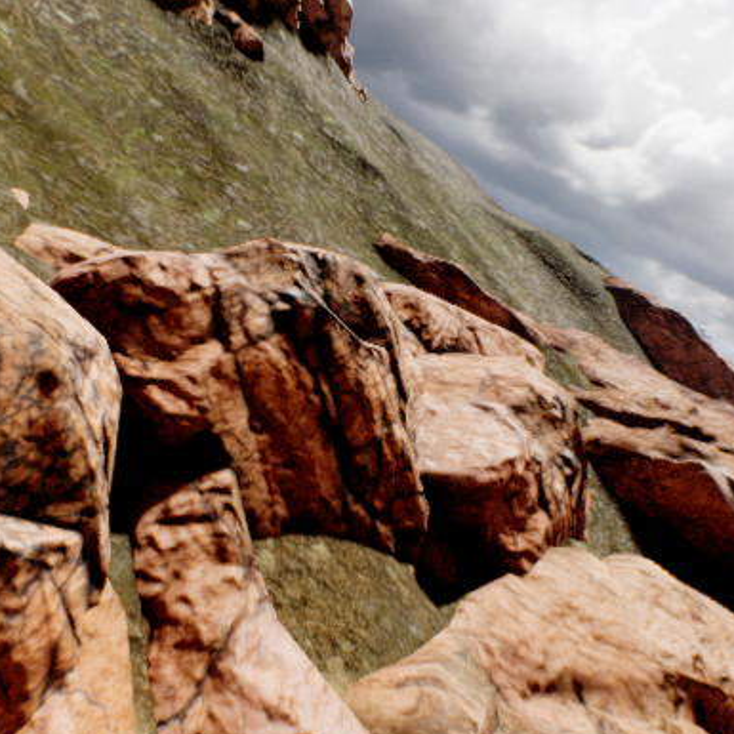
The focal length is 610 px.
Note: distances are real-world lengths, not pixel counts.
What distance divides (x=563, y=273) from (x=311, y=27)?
4385 cm

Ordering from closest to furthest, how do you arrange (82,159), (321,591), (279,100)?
(321,591) < (82,159) < (279,100)

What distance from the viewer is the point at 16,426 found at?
12.7m

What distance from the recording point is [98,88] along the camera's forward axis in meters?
35.5

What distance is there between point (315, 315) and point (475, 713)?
14.1m

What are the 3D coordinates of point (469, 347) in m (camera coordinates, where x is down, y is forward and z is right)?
(-1.45, 43.64, 7.13)

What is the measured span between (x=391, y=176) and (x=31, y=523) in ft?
189

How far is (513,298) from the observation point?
63016 mm

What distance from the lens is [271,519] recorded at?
21.4 meters

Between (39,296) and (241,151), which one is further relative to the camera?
(241,151)

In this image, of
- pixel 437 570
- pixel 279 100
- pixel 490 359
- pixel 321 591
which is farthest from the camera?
pixel 279 100

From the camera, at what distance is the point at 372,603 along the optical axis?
22218mm

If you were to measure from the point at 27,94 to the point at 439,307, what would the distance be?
27033 mm

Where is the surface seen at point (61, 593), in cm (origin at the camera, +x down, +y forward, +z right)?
(515, 1362, -698)

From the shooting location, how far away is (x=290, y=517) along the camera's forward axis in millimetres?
22087

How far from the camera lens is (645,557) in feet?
134

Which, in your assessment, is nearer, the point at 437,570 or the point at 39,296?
the point at 39,296

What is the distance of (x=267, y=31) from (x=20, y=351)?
59.9 metres

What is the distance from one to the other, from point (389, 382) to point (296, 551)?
27.6 ft

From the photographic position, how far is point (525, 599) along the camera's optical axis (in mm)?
26500

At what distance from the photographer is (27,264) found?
22391mm

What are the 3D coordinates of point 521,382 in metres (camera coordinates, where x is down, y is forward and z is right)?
(0.76, 34.75, 8.50)

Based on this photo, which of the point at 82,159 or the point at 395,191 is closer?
the point at 82,159
